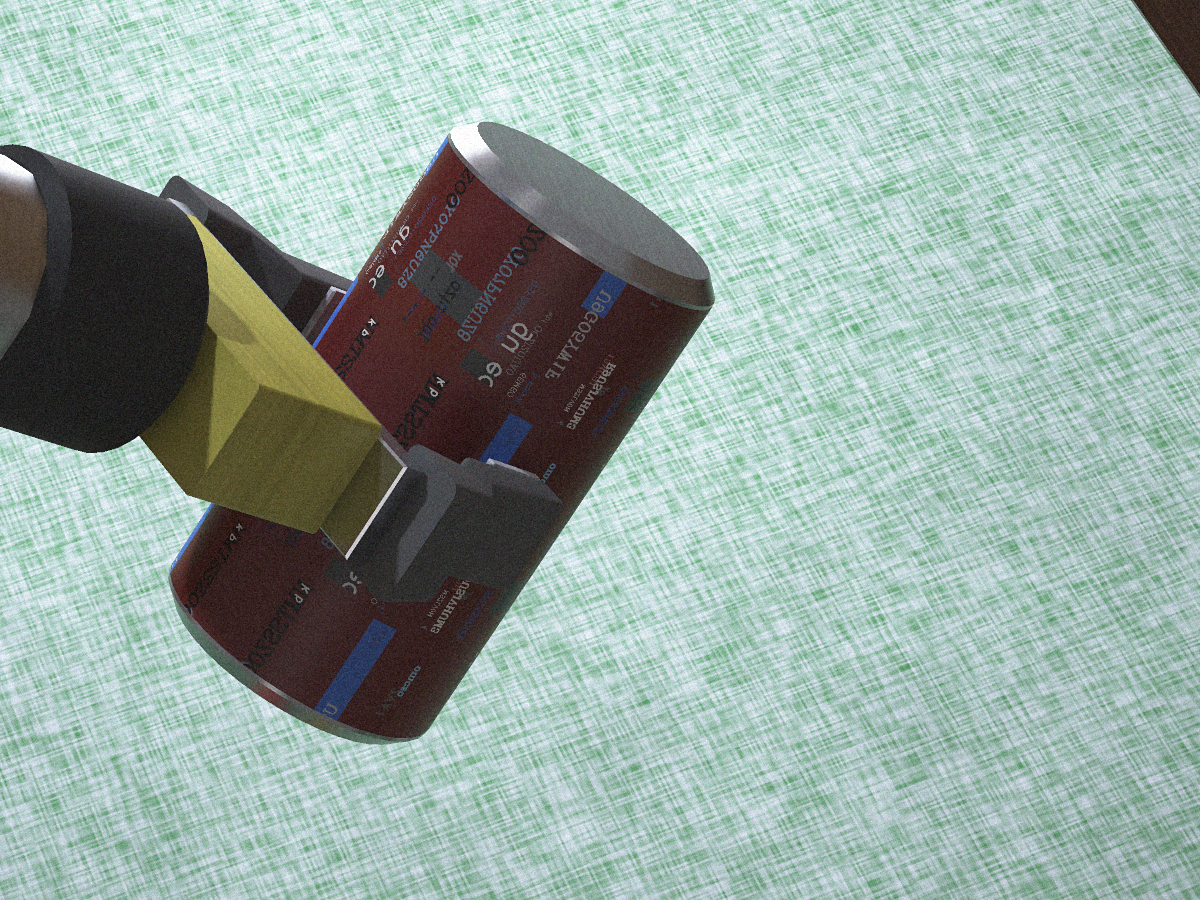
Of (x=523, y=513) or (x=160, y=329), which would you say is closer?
(x=160, y=329)

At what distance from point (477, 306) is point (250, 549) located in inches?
2.86

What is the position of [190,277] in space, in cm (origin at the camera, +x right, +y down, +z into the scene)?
(-7.8, -3.3, 70.4)

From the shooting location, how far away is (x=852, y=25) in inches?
51.82

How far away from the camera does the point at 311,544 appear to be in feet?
2.502

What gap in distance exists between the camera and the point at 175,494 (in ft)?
3.907

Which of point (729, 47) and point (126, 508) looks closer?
point (126, 508)

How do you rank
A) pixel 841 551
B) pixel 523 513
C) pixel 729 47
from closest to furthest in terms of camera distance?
pixel 523 513, pixel 841 551, pixel 729 47

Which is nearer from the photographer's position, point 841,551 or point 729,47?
point 841,551

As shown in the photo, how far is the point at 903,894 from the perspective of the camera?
3.620 ft

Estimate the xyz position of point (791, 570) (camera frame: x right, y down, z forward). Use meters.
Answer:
(0.061, 0.038, 1.174)

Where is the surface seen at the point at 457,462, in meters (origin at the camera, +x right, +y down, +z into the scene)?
(-0.029, 0.003, 0.755)

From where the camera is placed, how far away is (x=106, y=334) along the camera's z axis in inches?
27.14

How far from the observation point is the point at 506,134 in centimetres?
77.9

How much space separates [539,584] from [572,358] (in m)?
0.425

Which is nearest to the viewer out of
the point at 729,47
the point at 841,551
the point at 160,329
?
the point at 160,329

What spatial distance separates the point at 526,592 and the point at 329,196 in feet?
0.587

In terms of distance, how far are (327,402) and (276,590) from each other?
0.069 metres

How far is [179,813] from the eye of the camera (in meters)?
1.119

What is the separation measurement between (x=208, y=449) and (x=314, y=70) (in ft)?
2.025

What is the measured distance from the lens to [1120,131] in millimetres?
1286

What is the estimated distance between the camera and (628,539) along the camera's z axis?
3.874 feet

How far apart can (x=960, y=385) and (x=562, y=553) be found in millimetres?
148
